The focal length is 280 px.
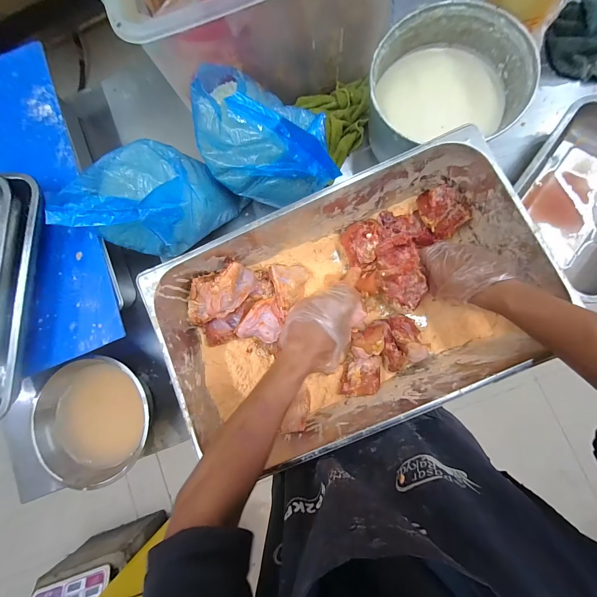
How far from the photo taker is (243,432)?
0.296m

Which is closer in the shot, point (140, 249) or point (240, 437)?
point (240, 437)

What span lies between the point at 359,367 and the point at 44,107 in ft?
2.392

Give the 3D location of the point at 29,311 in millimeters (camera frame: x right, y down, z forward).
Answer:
(-429, 21, 441)

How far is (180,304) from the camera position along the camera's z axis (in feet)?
1.505

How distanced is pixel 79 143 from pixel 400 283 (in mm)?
715

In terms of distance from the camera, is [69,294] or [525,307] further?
[69,294]

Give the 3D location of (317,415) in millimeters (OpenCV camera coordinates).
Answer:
(31, 194, 456)

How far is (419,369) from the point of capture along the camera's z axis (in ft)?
1.523

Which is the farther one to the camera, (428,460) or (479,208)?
(479,208)

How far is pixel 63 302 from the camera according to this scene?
46.0 centimetres

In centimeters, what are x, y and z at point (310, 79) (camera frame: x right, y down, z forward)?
(2.2, -40.9, 51.7)

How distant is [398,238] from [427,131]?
21.6cm

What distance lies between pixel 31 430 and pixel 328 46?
81.2 centimetres

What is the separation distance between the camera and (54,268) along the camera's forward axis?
0.463 metres

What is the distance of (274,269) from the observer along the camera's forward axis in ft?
1.634

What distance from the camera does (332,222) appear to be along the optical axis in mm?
478

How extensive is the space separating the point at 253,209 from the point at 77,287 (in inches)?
13.20

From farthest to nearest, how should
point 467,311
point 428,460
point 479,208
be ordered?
point 467,311
point 479,208
point 428,460

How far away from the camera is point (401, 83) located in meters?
0.484

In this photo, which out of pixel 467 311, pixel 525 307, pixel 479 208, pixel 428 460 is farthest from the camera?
pixel 467 311

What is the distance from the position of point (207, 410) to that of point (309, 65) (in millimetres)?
606

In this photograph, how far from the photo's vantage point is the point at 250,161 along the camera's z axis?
43.2 centimetres
